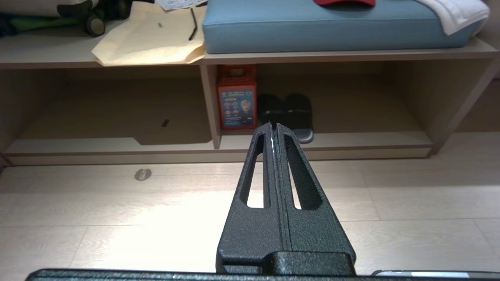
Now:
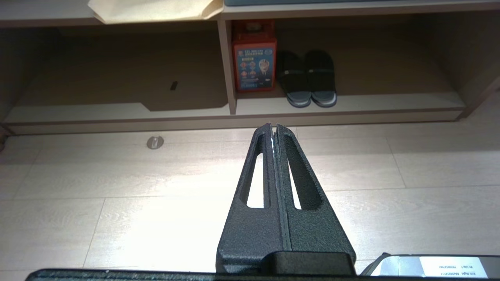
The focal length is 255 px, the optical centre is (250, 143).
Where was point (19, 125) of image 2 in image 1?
[18, 156]
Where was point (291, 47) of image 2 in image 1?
[274, 91]
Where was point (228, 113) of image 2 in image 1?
[212, 148]
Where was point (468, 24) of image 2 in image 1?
[425, 73]
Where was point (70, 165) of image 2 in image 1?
[60, 194]
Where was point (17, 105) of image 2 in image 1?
[19, 138]
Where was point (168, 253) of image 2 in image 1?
out of view
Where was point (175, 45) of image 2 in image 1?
[170, 88]
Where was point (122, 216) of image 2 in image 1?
[102, 244]
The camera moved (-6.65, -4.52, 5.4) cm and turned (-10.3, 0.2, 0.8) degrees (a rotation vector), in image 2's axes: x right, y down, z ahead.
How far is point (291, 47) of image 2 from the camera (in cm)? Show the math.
Same point in image 1: (274, 91)
Lens distortion: small
With the camera's turn undone = (274, 91) rotated by (10.3, -0.2, -0.8) degrees = (273, 41)
Parallax in x = 273 - 291 = -18 px
Pixels from centre = 273 - 250 = 23 px
Depth = (focal length * move right - pixels from centre * move ahead) / parallax = (255 * (-6.65) - 23 * 5.4) / (-18) = (-1695.75 - 124.2) / (-18) = -1819.95 / (-18) = 101.1 cm
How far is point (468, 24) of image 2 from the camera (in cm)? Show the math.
Same point in image 1: (425, 73)
Lens distortion: small
With the camera's turn undone = (425, 73) rotated by (10.3, -0.2, -0.8) degrees = (435, 18)
Parallax in x = 435 - 468 = -33 px
Pixels from centre = 435 - 250 = 185 px
Depth = (focal length * move right - pixels from centre * move ahead) / parallax = (255 * (-6.65) - 185 * 5.4) / (-33) = (-1695.75 - 999) / (-33) = -2694.75 / (-33) = 81.7 cm
